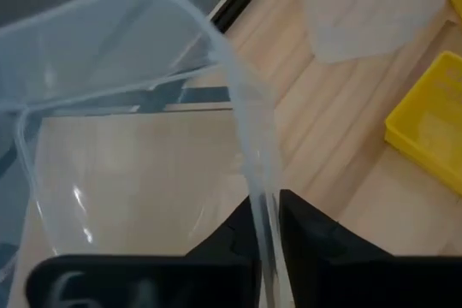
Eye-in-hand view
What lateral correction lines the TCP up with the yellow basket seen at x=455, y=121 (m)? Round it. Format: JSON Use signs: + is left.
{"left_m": -0.24}

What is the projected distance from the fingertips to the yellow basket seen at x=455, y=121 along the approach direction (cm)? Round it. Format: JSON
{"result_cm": 23}

